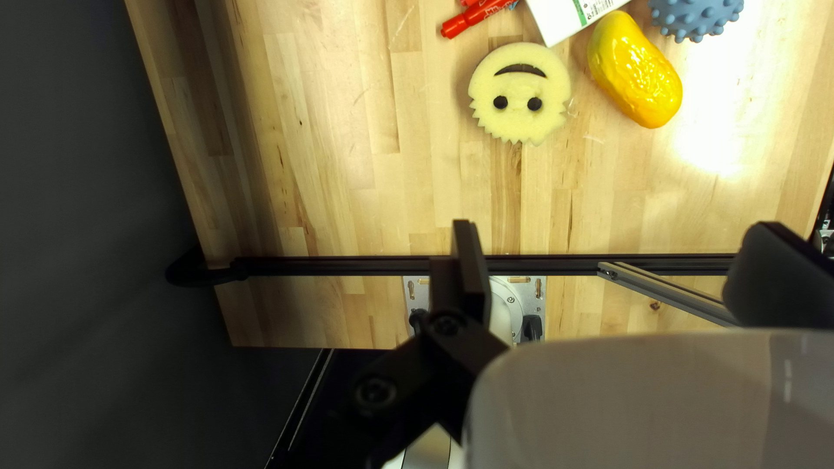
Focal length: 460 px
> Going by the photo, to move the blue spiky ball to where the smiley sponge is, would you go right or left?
left
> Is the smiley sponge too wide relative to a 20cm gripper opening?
no
